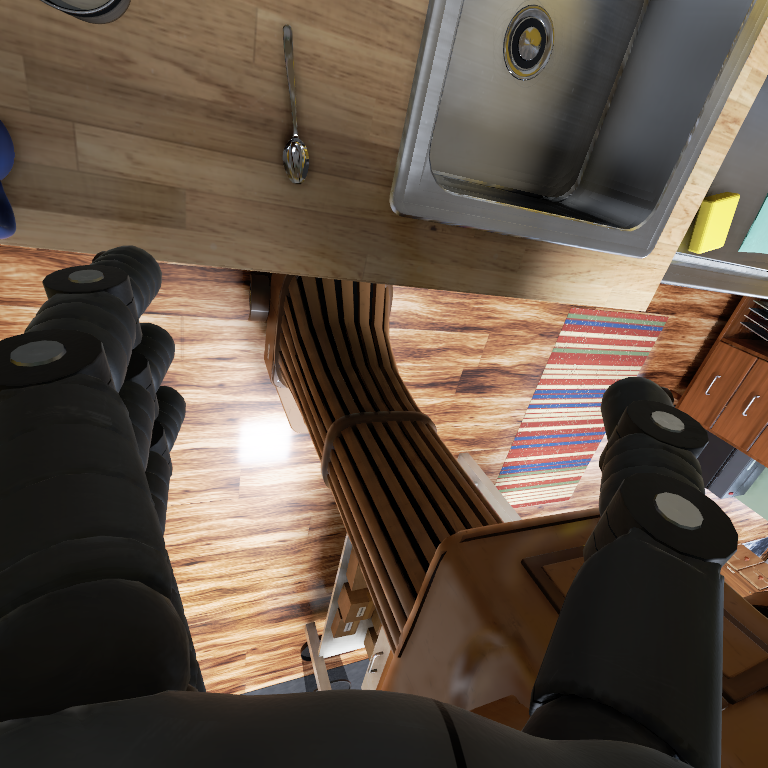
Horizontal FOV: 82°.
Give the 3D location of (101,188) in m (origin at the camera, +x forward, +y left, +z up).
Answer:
(0.432, 0.280, 0.194)

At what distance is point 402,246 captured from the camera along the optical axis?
57.8cm

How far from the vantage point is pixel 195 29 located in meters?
0.398

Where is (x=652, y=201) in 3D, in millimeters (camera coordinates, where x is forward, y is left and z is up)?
(704, -433, 294)

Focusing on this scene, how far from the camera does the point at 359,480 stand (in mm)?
824

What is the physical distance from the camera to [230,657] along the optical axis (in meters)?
2.433

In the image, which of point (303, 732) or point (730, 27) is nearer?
point (303, 732)

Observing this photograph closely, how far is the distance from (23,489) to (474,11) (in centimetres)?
80.3

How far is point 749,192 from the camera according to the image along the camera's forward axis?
2.766ft

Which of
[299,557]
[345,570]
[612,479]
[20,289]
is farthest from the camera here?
[299,557]

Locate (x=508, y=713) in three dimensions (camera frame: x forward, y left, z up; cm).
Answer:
(31.7, -9.1, -24.0)

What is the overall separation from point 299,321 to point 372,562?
0.676 metres

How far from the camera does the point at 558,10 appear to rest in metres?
0.657

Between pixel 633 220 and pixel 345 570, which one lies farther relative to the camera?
pixel 345 570

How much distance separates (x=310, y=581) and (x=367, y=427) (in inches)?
69.29

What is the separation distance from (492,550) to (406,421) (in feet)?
1.722

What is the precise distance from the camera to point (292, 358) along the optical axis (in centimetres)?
120.5

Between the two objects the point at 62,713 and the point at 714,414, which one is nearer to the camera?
the point at 62,713

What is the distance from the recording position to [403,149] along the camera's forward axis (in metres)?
0.512

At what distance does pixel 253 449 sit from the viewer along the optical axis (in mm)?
1772

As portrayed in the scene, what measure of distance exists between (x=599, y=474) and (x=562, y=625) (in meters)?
3.171

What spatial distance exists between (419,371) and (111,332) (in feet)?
5.918

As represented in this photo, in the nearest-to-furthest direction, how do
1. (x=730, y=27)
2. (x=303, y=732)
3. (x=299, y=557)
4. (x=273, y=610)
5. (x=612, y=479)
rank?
(x=303, y=732) → (x=612, y=479) → (x=730, y=27) → (x=299, y=557) → (x=273, y=610)
